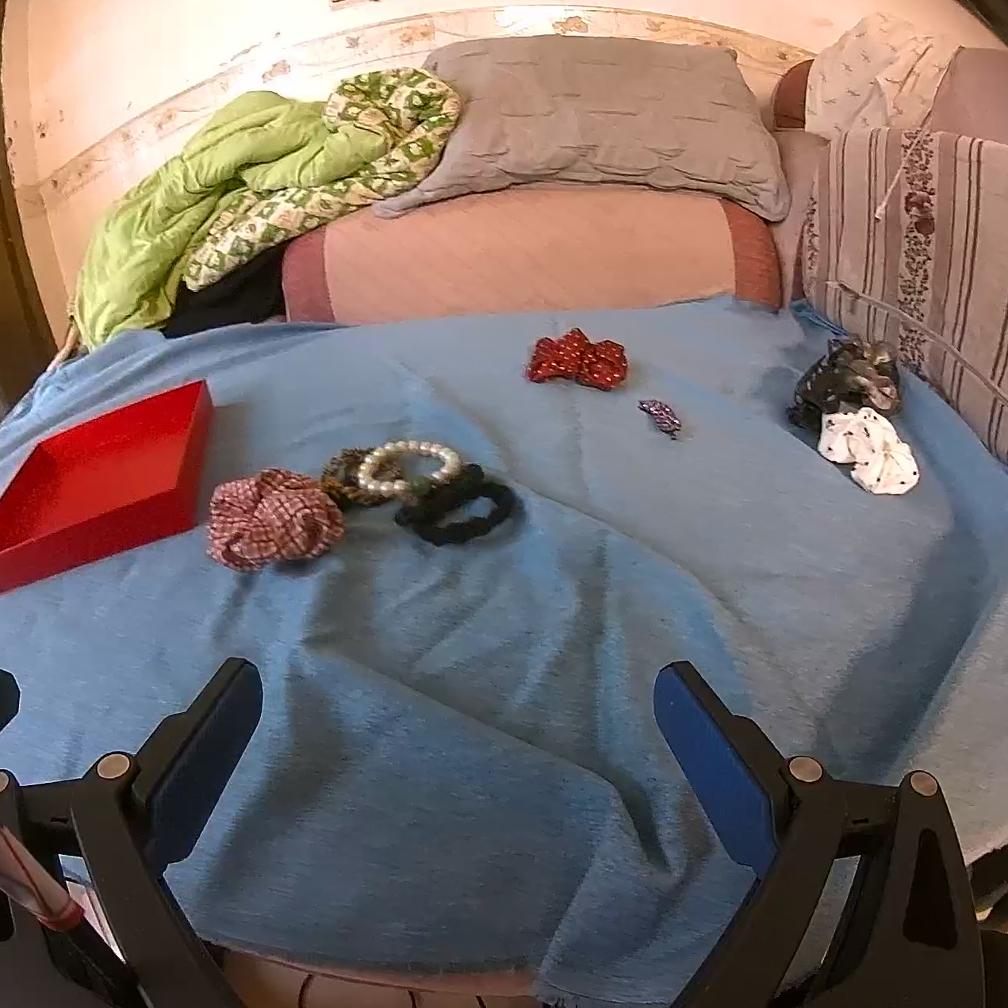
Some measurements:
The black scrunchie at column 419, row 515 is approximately 5.9 cm in width.
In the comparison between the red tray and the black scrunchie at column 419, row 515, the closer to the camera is the black scrunchie.
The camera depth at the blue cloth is 15.8 cm.
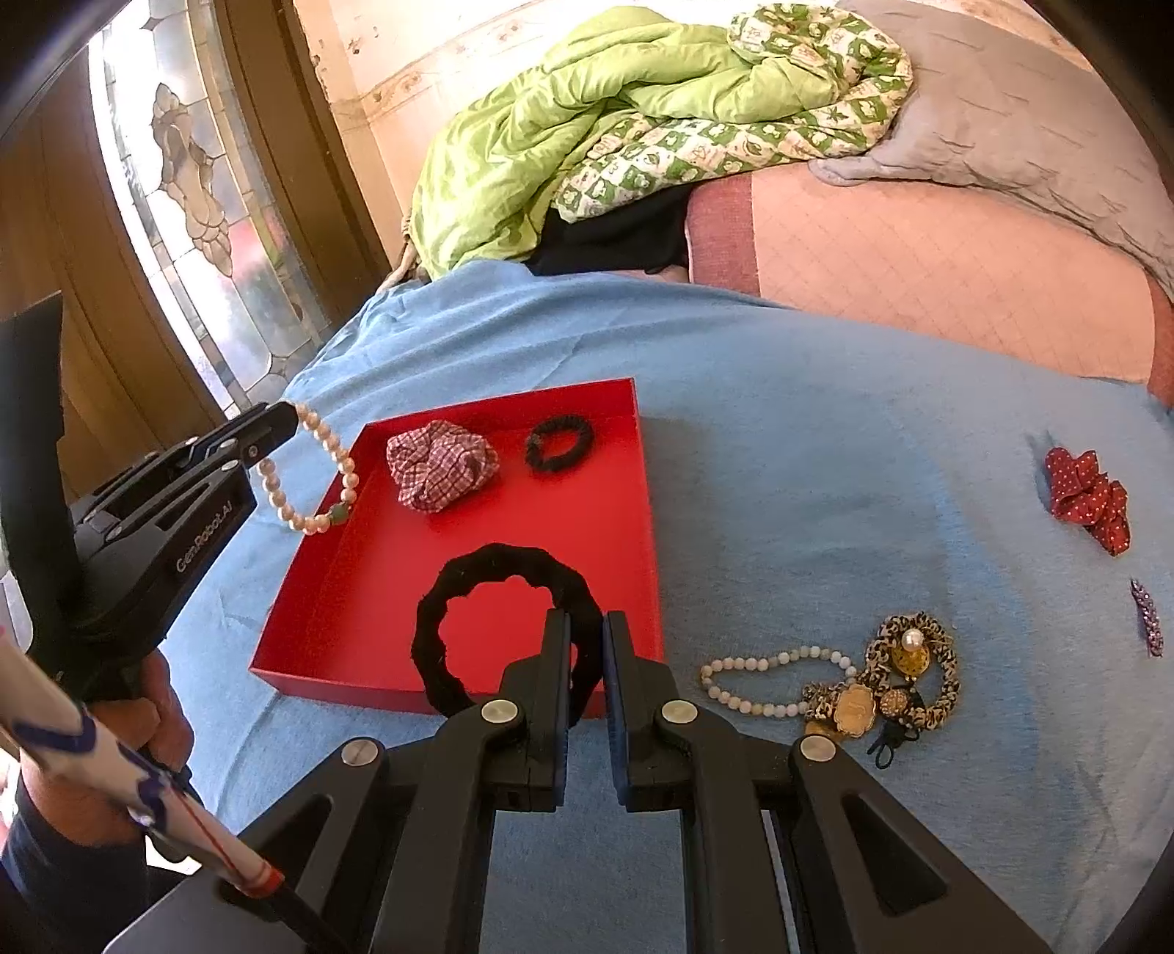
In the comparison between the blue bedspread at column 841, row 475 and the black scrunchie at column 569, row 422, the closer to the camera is the blue bedspread.
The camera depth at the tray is 24.9 cm.
